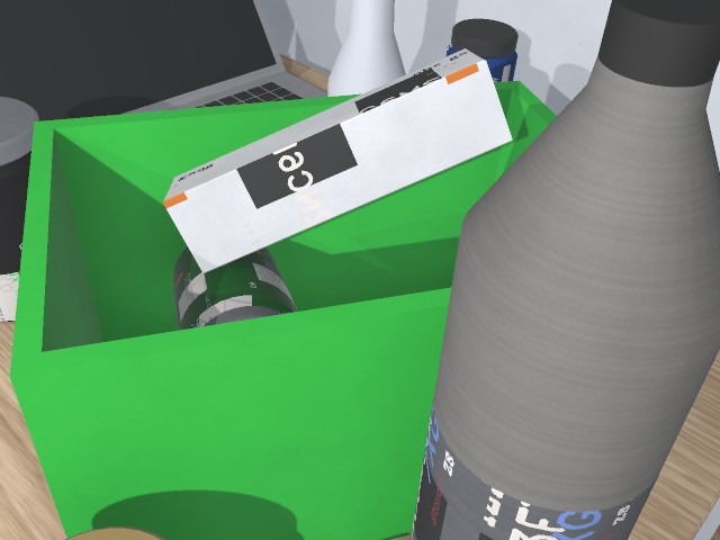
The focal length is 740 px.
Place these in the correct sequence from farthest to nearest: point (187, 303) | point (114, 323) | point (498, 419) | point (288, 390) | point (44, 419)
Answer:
point (114, 323)
point (187, 303)
point (288, 390)
point (44, 419)
point (498, 419)

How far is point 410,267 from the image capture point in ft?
1.804

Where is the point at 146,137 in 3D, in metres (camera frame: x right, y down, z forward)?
(-0.123, -0.076, 0.428)

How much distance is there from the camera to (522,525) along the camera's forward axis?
26.0 centimetres

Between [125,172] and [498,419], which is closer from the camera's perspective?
[498,419]

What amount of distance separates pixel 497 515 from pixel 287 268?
0.287 metres

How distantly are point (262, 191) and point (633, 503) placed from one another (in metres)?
0.230

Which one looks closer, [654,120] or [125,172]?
[654,120]

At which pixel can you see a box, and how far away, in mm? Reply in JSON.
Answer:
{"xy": [339, 160], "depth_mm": 385}

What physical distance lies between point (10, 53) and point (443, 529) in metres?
0.607

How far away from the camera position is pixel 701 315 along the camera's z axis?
205 millimetres

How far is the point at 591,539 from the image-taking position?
26.3 cm

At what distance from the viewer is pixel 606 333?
0.202 m

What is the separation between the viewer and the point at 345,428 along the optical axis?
1.113ft

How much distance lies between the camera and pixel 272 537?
376mm

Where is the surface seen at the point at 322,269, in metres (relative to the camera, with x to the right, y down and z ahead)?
(-0.027, 0.000, 0.527)

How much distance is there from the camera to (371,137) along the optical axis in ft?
1.252

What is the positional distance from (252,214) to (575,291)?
225 millimetres
